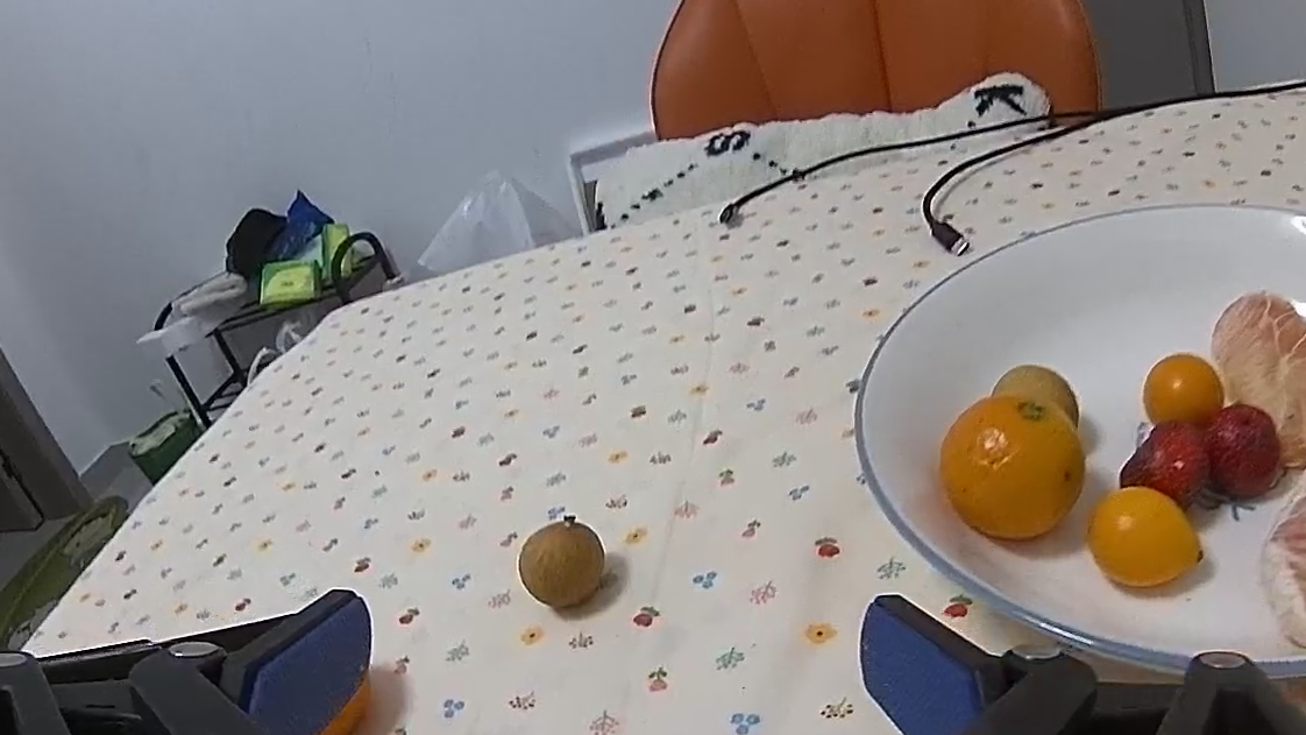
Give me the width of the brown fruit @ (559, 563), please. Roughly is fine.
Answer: The brown fruit @ (559, 563): about 1 inch.
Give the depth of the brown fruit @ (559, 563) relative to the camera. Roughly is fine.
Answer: It's roughly 10 inches from the lens.
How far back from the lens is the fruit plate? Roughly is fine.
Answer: Estimated at 10 inches.
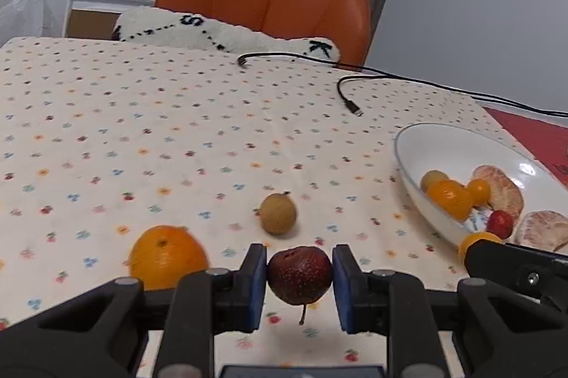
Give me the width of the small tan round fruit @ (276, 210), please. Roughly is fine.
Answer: The small tan round fruit @ (276, 210): about 1 inch.
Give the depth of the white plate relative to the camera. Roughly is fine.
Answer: It's roughly 15 inches from the lens.
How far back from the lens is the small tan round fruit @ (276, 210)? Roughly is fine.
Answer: Estimated at 10 inches.
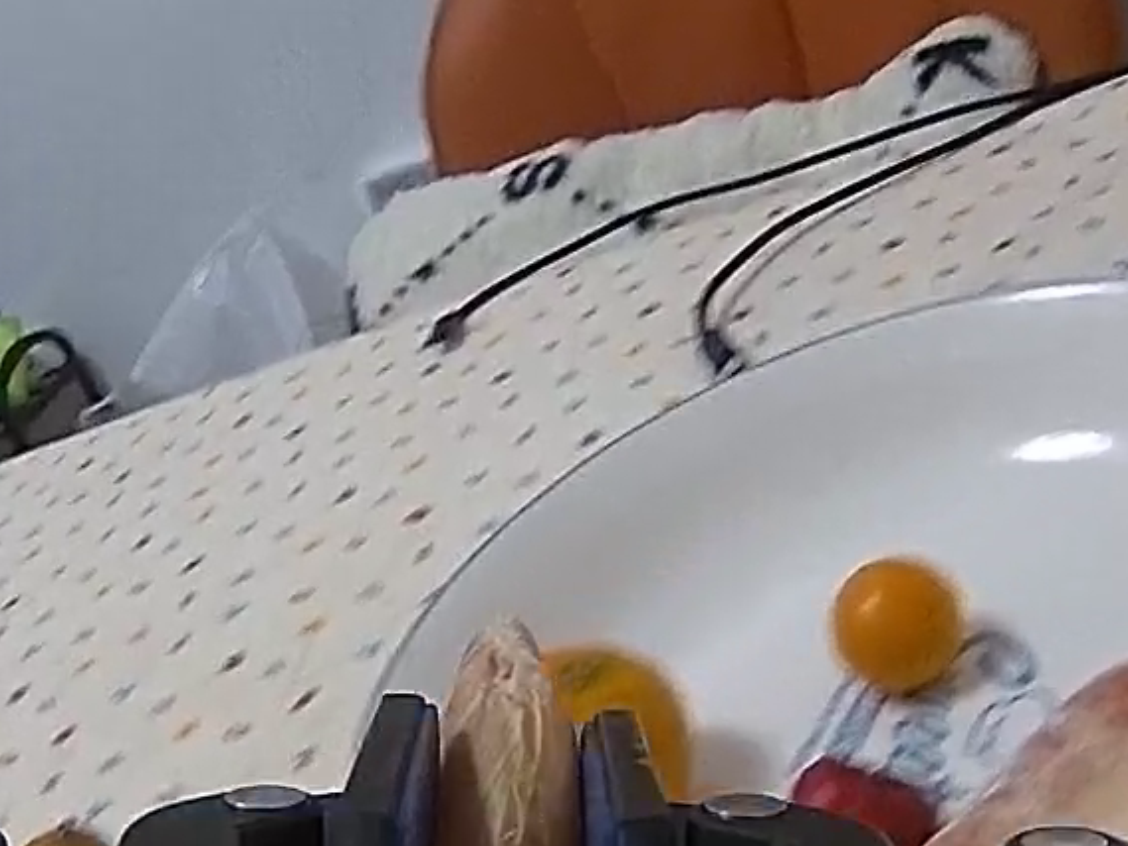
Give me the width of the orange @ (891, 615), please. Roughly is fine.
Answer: The orange @ (891, 615): about 1 inch.
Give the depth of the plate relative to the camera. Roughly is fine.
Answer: It's roughly 11 inches from the lens.
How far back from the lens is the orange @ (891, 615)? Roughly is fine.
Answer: Estimated at 10 inches.
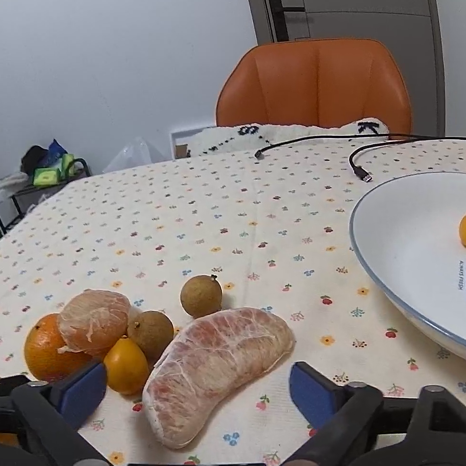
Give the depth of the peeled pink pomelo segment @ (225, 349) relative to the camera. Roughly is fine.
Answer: It's roughly 7 inches from the lens.
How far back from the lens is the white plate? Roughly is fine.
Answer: Estimated at 7 inches.
